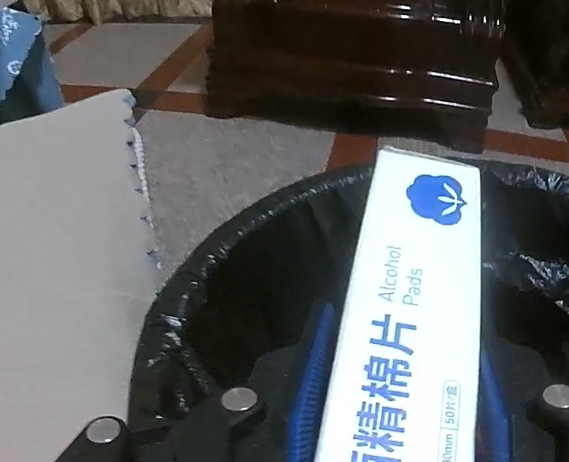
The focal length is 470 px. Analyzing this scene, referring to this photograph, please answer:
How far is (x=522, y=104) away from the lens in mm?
1351

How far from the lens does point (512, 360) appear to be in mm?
85

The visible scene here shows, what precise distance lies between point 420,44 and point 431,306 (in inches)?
42.63

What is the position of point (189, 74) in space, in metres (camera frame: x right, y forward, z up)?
(-0.354, 1.540, 0.532)

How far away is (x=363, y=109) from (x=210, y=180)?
0.52 meters

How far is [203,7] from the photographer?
192.1 centimetres

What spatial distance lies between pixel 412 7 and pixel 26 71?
93.6 cm

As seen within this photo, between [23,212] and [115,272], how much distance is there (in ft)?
0.37

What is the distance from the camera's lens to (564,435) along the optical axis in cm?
6.2

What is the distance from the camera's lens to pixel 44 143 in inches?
15.70

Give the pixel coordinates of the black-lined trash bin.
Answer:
(217, 266)

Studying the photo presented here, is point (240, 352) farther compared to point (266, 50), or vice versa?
point (266, 50)

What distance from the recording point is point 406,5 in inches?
41.51

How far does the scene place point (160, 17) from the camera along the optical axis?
197.8 cm

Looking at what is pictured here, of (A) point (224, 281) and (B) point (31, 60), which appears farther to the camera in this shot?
(B) point (31, 60)

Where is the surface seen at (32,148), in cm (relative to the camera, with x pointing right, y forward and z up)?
(-24.7, 39.2, 7.0)

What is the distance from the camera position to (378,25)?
102.1 centimetres

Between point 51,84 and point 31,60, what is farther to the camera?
point 51,84
